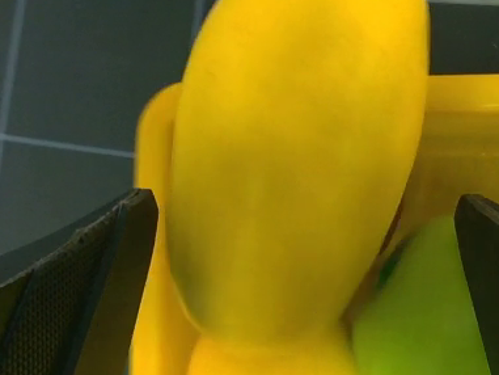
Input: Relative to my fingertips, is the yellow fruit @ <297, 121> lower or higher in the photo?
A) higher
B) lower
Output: A)
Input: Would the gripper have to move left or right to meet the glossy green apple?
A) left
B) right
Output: B)
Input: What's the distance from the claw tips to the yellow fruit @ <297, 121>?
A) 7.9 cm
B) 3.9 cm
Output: B)
